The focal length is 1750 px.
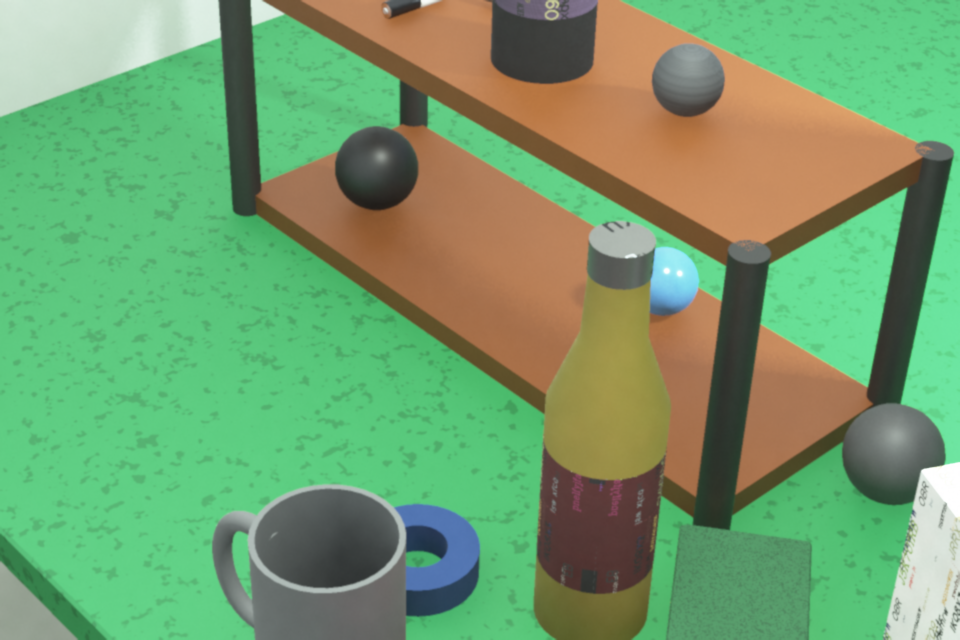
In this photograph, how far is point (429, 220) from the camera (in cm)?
118.7

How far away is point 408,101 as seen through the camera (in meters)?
1.278

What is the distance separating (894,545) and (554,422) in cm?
24.8

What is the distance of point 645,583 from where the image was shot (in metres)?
0.885

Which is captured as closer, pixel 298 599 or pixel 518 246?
pixel 298 599

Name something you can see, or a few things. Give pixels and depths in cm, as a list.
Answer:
- mug [318, 556]: 85.3 cm

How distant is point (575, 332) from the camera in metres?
1.088

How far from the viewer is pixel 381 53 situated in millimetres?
1029

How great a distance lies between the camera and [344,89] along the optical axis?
136.5 centimetres

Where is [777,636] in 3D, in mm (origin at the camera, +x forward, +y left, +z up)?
(862, -146, -156)

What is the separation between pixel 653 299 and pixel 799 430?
128 mm

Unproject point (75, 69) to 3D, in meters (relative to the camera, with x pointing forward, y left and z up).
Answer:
(1.345, 0.310, 0.192)

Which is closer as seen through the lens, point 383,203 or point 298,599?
point 298,599

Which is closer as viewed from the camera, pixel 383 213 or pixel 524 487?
pixel 524 487

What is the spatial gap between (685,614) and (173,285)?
0.441 meters

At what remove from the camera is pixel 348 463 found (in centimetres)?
100.6

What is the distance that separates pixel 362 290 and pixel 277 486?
19.7 centimetres

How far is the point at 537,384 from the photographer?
1.045 meters
